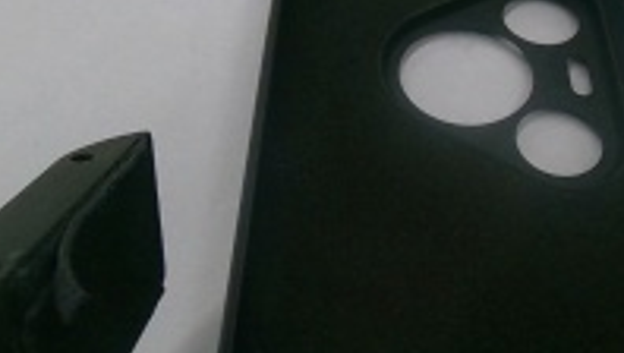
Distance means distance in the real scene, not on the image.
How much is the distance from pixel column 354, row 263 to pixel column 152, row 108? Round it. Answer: ~2 inches
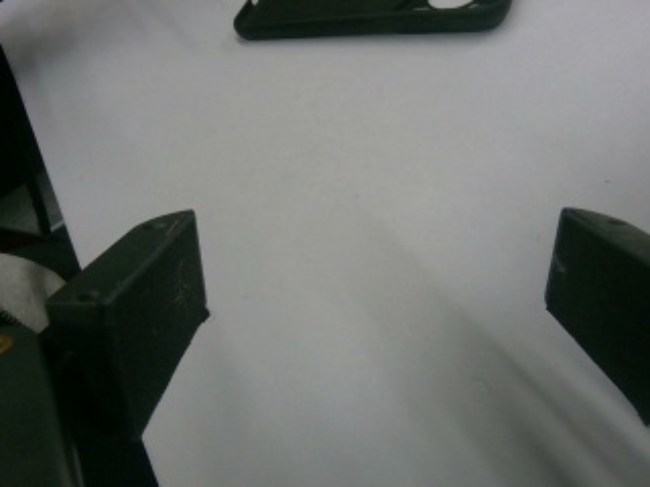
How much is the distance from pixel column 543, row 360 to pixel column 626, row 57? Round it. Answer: ~5 inches
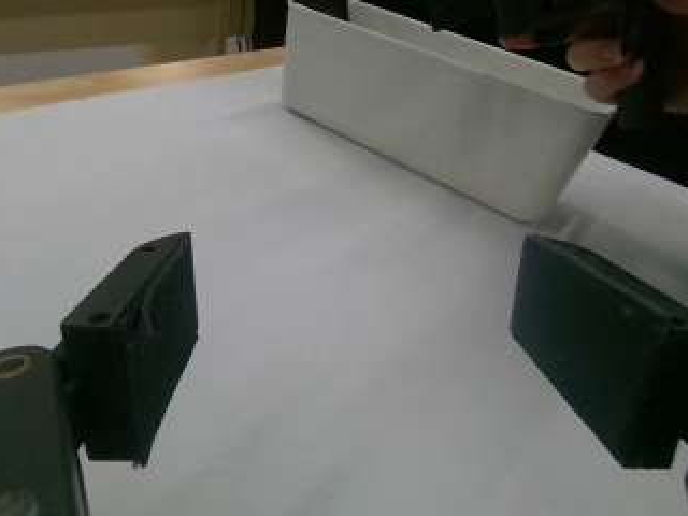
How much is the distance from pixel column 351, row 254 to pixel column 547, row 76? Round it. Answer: ~10 inches
